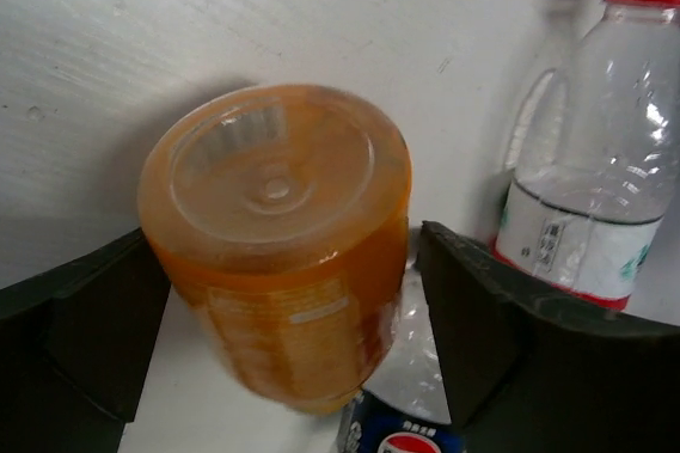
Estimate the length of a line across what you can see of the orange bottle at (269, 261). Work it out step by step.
True size ≈ 8.3 cm
Opposite edges: (262, 394), (280, 86)
Size in the image = √((280 - 262)² + (394 - 86)²) = 309 px
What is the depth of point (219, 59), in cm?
13.8
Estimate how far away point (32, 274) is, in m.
0.13
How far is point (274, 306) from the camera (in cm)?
9.8
